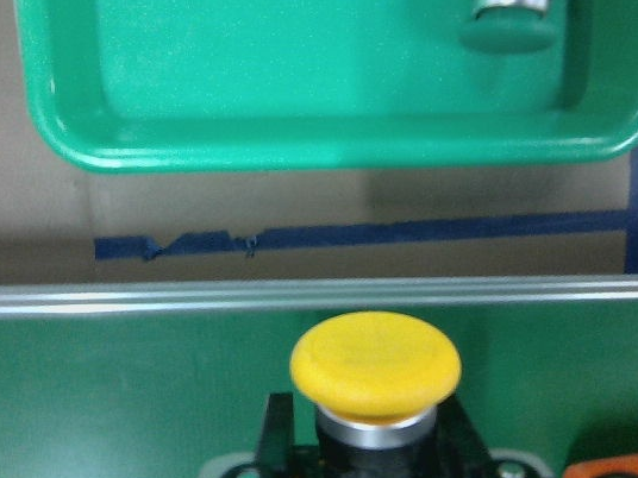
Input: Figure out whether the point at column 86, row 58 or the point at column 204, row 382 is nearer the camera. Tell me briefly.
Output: That's the point at column 204, row 382.
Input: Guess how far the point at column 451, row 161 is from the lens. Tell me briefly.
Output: Close to 22.1 cm.
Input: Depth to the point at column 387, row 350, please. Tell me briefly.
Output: That's 14.6 cm.
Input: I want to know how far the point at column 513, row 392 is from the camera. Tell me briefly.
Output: About 19.7 cm.
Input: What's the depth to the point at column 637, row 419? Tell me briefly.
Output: Roughly 20.2 cm from the viewpoint.
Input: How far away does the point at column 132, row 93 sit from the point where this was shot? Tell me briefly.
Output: 23.1 cm.
